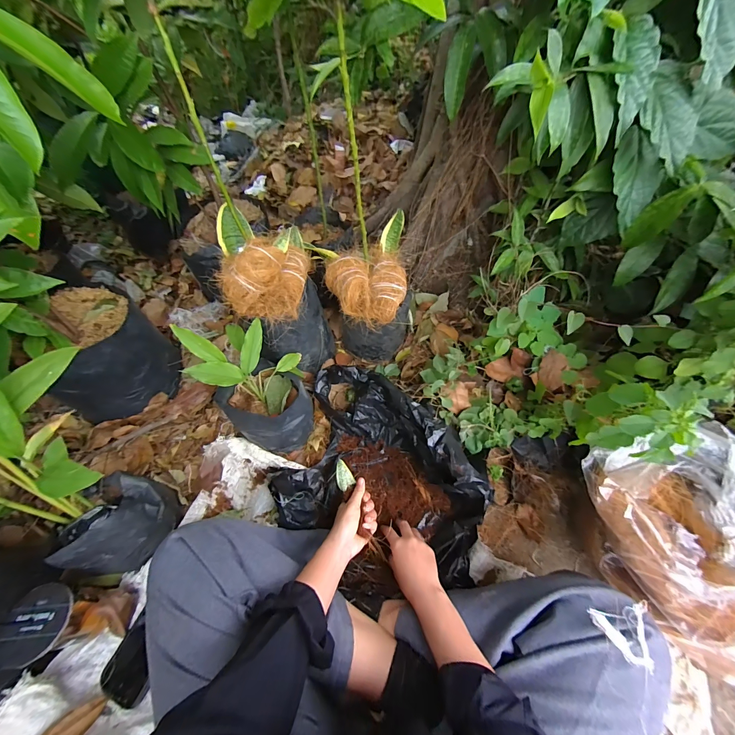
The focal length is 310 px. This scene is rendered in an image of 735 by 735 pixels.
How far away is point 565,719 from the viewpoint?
343 millimetres

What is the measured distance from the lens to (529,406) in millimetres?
602

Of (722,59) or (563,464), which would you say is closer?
(722,59)

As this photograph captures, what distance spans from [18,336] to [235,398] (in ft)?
1.313

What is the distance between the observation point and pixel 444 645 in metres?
0.398

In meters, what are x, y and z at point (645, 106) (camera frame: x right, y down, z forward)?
(0.354, -0.332, 0.398)

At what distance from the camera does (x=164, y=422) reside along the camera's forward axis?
75.5 cm

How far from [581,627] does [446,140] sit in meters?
0.906

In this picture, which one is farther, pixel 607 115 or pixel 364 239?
pixel 364 239

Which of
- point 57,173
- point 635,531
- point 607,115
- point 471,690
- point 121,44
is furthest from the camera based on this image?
point 57,173

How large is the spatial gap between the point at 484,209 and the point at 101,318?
911 mm

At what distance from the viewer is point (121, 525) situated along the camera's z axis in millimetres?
517

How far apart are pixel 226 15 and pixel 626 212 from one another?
0.867 meters

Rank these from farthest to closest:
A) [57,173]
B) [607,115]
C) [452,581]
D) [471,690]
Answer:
[57,173] → [452,581] → [607,115] → [471,690]

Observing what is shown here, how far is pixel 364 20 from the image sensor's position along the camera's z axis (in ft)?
1.412

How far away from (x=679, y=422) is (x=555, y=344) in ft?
0.894

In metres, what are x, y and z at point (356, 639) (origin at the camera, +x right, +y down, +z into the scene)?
(-0.016, 0.391, 0.450)

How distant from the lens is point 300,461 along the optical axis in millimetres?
687

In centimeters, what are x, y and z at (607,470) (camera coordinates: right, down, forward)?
(36.7, 15.8, 47.8)

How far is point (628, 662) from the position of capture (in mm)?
352

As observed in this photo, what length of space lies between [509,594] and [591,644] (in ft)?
0.319

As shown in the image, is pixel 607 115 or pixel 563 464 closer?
pixel 607 115

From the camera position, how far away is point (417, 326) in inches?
31.58
